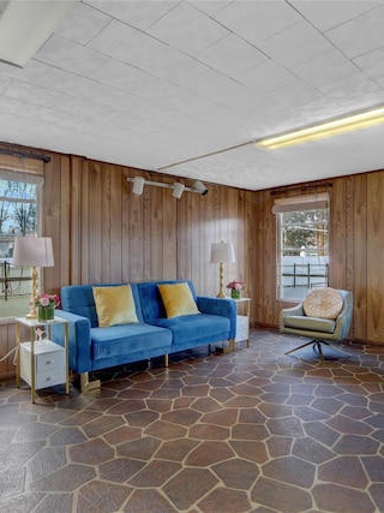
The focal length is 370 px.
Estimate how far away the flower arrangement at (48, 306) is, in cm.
344.3
